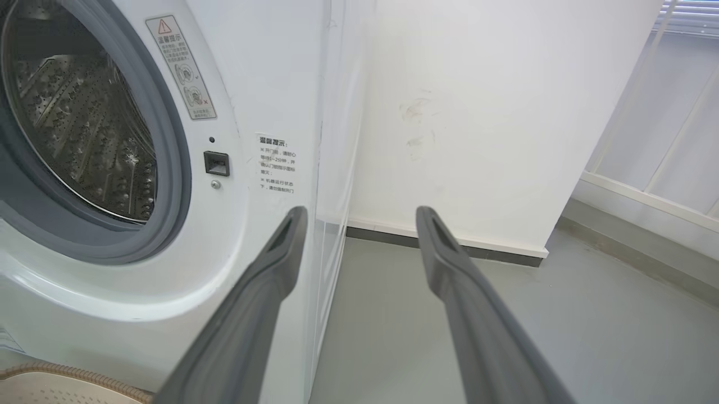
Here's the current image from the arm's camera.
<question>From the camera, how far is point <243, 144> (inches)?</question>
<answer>9.0 in.</answer>
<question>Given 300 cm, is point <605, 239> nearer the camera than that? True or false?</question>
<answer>True.</answer>
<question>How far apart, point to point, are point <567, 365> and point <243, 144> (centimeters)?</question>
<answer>85.3 cm.</answer>
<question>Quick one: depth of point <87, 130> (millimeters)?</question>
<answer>563 mm.</answer>
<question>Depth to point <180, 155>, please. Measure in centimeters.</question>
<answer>26.5 cm.</answer>
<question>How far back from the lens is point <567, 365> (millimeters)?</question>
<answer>642 mm.</answer>
